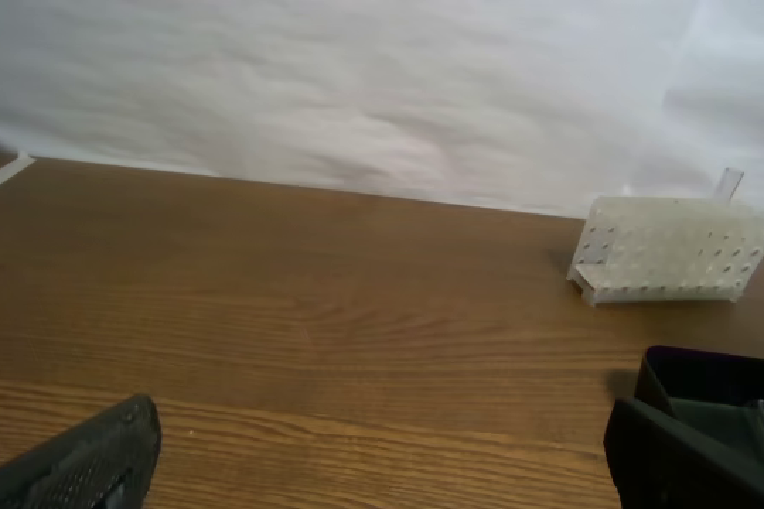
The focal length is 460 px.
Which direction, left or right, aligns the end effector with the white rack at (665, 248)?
right
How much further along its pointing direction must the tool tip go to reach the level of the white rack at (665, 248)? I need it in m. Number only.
0.339
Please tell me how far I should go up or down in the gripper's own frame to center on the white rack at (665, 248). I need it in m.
down by 0.114
